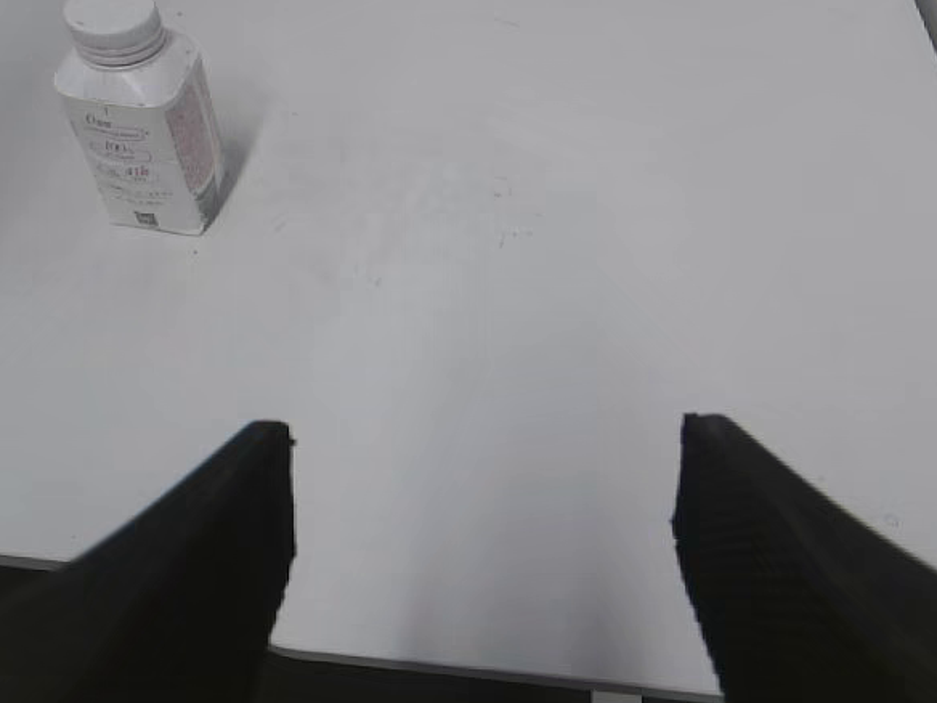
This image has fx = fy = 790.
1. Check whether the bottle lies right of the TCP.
No
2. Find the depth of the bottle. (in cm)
38.8 cm
